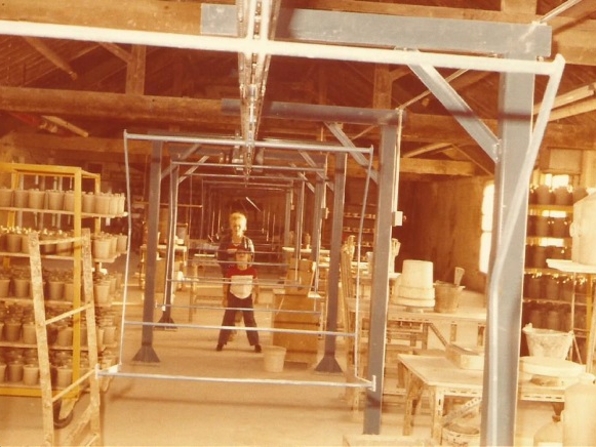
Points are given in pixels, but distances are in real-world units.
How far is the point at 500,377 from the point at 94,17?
3.80m

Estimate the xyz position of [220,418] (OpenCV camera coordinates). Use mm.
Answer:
(-673, 1687, 5754)

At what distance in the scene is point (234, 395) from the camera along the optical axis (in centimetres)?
647

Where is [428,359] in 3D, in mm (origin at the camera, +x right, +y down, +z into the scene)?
(914, 953, 4667)

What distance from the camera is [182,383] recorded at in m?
6.79

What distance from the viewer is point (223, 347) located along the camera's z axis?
8.57 m

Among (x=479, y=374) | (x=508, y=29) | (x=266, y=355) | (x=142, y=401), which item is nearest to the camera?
(x=508, y=29)

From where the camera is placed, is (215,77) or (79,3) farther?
(215,77)

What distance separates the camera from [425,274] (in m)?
4.82

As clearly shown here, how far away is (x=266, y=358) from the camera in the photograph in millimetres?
7510

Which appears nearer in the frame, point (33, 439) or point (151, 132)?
point (33, 439)

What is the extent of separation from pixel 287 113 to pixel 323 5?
1412mm

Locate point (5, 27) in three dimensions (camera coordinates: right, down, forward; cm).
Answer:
(-59, -40, 134)

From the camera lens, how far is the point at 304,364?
7.95 m

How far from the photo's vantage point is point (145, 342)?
7.50 meters

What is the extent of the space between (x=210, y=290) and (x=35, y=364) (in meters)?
6.77

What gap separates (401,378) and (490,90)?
5.33 metres

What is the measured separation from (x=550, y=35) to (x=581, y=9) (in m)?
2.82

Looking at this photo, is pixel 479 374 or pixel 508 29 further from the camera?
pixel 479 374

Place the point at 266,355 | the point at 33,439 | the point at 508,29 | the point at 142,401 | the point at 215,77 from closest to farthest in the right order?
the point at 508,29, the point at 33,439, the point at 142,401, the point at 266,355, the point at 215,77

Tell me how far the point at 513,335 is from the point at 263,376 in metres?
5.06

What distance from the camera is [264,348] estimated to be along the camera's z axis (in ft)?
25.1

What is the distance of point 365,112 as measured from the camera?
15.3ft
